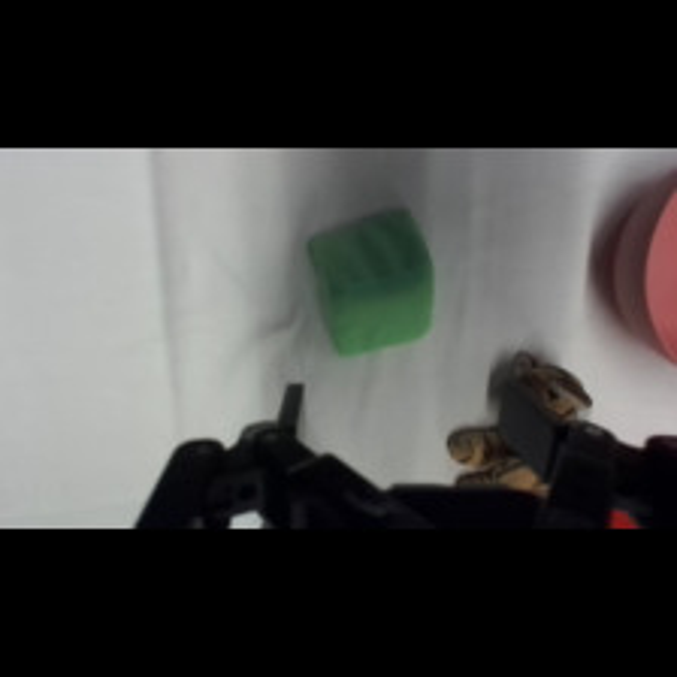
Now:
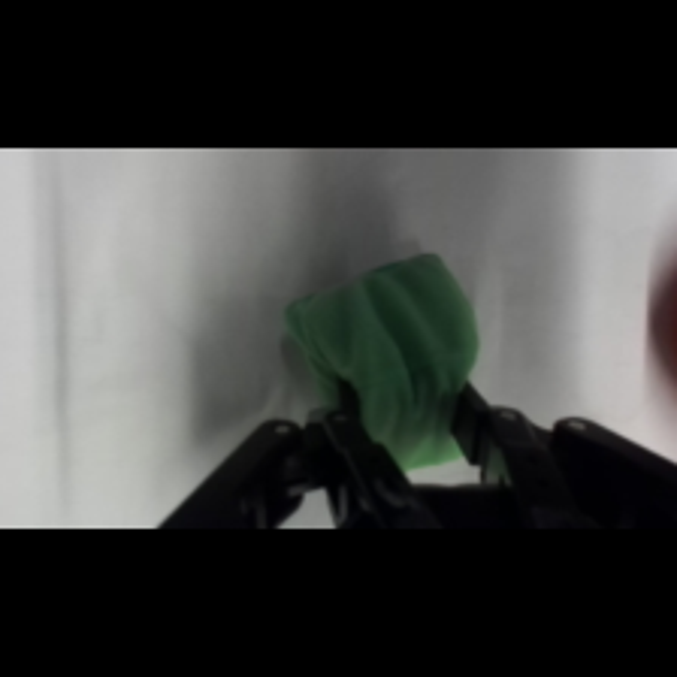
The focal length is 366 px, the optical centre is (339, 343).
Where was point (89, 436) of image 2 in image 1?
[189, 342]
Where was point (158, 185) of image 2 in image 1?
[220, 175]
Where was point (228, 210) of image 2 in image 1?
[266, 190]
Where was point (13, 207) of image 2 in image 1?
[133, 196]
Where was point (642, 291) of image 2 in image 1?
[586, 238]
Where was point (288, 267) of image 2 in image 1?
[308, 229]
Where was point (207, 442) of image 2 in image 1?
[259, 348]
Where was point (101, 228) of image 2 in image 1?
[186, 207]
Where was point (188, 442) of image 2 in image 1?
[248, 347]
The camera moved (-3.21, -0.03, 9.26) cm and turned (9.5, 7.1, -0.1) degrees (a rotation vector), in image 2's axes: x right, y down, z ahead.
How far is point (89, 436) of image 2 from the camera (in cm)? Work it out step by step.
Same point in image 1: (189, 342)
Lens distortion: small
With the camera's turn undone = (189, 342) rotated by (-9.5, -7.1, 0.1) degrees = (130, 405)
Parallax in x = 130 - 89 = 41 px
Pixels from centre = 130 - 339 = -209 px
Depth = (focal length · move right - pixels from centre · move ahead) / parallax = (366 · (-3.21) - (-209) · 9.26) / 41 = (-1174.86 - (-1935.34)) / 41 = 760.48 / 41 = 18.5 cm
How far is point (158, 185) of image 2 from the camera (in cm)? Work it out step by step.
Same point in image 1: (220, 175)
Lens distortion: small
With the camera's turn undone = (220, 175) rotated by (-9.5, -7.1, 0.1) degrees = (177, 238)
Parallax in y = 238 - 185 = 53 px
Pixels from centre = 238 - 343 = -105 px
Depth = (focal length · move down - pixels from centre · move ahead) / parallax = (366 · (-0.03) - (-105) · 9.26) / 53 = (-10.98 - (-972.3)) / 53 = 961.32 / 53 = 18.1 cm
